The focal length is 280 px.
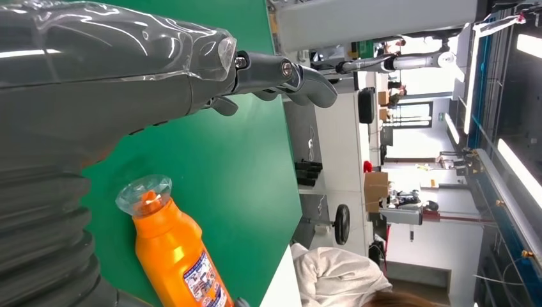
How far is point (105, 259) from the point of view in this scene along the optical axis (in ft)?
0.904

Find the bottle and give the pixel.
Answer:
(172, 256)
